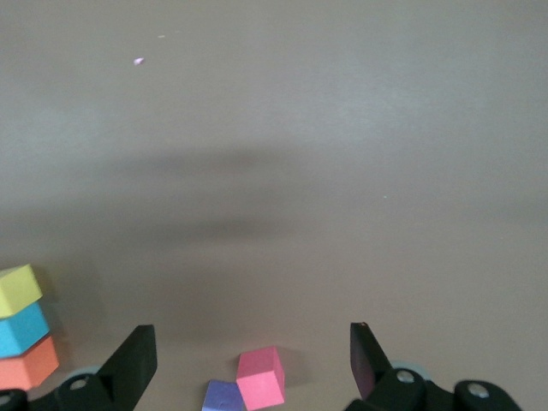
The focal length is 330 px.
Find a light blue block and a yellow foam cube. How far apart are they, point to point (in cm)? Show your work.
Light blue block: at (21, 330), depth: about 51.1 cm
Yellow foam cube: at (20, 290), depth: about 51.3 cm
Offset in the image plane: about 6.1 cm
Depth offset = 51.3 - 51.1 = 0.2 cm
Total distance = sqrt(offset in the image plane^2 + depth offset^2) = sqrt(6.1^2 + 0.2^2) = 6.1 cm
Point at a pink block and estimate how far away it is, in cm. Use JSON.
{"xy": [259, 377], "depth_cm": 48.5}
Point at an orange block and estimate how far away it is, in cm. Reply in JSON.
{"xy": [26, 372], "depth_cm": 50.9}
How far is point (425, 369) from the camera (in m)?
0.531
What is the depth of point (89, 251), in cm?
52.4
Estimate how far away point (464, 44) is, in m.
0.426
